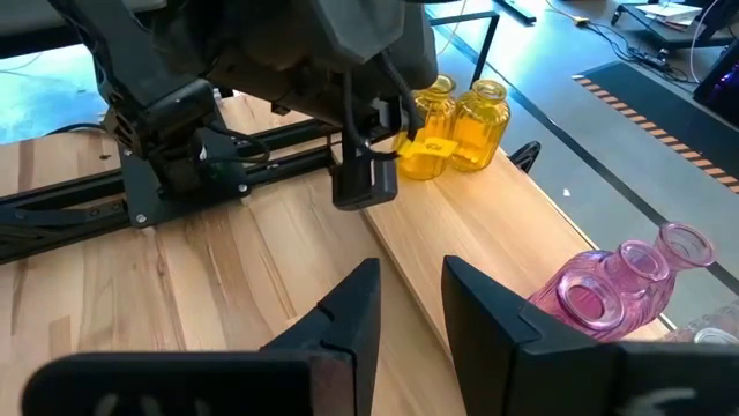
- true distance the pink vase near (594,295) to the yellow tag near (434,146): 24 centimeters
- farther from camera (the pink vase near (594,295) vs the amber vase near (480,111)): the amber vase
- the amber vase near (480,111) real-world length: 10 centimeters
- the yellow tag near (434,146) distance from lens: 40 centimeters
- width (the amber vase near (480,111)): 5 centimeters
